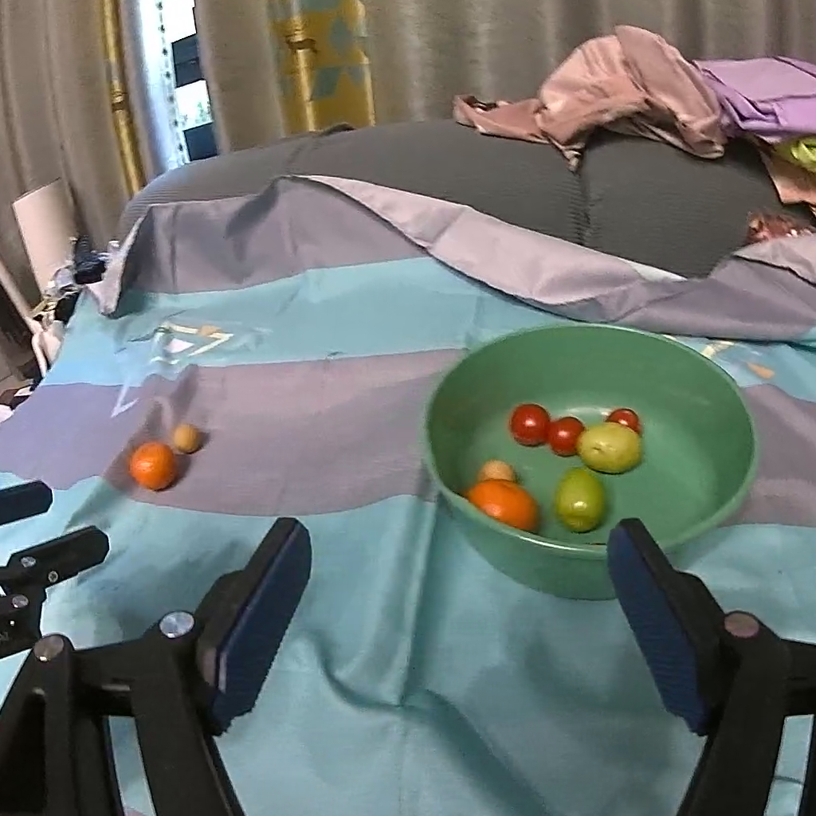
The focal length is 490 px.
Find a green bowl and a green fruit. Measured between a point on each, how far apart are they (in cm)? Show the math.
Green bowl: pixel (694, 473), depth ≈ 31.7 cm
Green fruit: pixel (610, 448), depth ≈ 32.2 cm
Gap across the image ≈ 6.6 cm
Depth gap = 32.2 - 31.7 = 0.5 cm
Total distance = √(gap across the image² + depth gap²) = √(6.6² + 0.5²) = 6.6 cm
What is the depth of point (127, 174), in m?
0.96
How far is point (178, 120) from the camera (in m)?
0.94
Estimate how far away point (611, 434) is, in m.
0.33
